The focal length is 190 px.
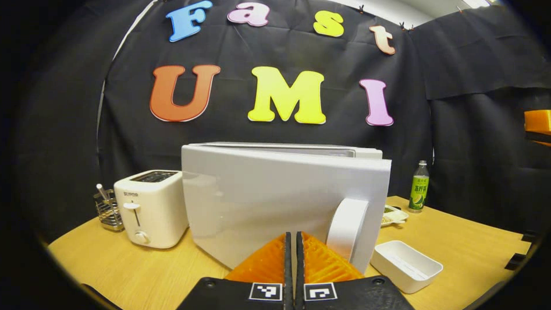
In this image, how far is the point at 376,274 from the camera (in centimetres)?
23.4

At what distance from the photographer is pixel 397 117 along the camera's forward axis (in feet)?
2.65

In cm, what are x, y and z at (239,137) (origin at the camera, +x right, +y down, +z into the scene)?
(-14.4, -7.9, 72.7)

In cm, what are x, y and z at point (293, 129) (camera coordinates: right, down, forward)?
(7.4, -12.2, 76.2)

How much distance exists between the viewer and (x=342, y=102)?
0.78 m

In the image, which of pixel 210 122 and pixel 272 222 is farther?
pixel 210 122

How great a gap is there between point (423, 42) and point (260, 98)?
1.21 m

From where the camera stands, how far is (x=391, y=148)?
2.632 ft

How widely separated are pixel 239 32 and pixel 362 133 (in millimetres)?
809

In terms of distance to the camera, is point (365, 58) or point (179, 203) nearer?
point (179, 203)

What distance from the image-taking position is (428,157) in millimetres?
812

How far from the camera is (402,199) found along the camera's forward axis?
0.62 metres

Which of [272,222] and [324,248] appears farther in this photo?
[272,222]

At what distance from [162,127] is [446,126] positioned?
1393 mm

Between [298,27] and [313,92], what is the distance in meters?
0.44

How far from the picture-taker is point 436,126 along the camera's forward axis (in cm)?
76.1

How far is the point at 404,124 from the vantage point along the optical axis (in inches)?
32.11
